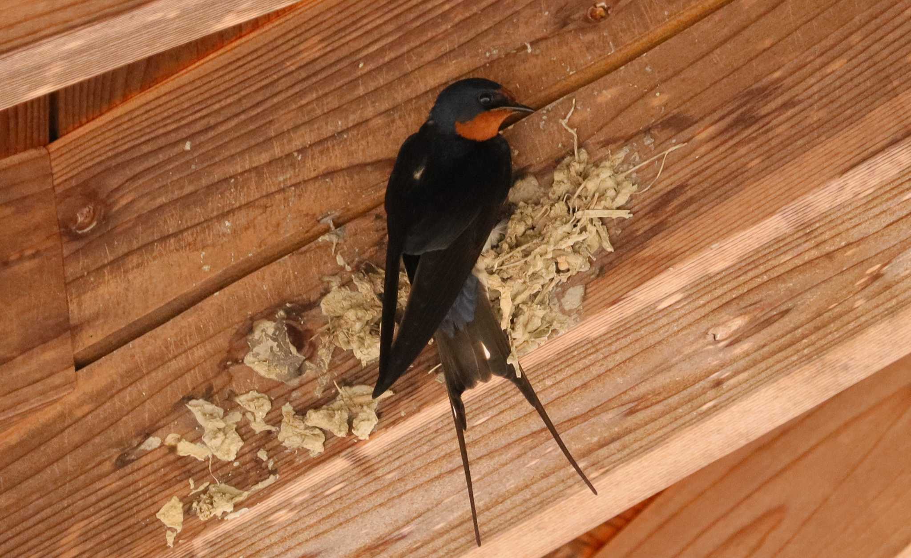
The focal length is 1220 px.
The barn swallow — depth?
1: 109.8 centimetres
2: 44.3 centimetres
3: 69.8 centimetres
2
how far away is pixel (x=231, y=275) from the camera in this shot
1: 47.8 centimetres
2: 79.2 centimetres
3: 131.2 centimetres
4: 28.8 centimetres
1
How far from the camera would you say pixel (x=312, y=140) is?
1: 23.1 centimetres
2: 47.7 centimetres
2
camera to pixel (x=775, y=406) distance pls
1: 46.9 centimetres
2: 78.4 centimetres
1
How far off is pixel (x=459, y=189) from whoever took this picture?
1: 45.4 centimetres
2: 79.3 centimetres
1
